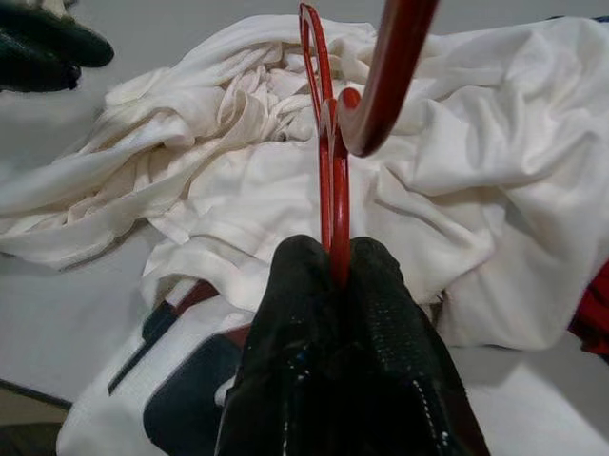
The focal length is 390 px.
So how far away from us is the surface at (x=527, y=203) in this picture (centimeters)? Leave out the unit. 13.7
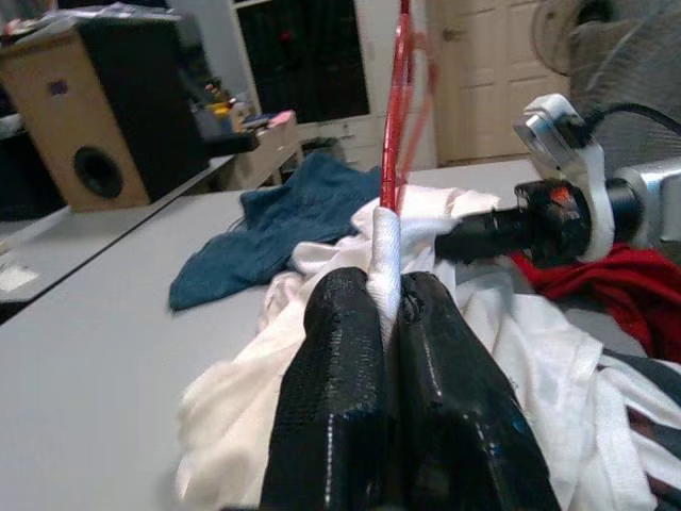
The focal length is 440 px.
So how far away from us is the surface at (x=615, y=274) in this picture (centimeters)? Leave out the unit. 37.7
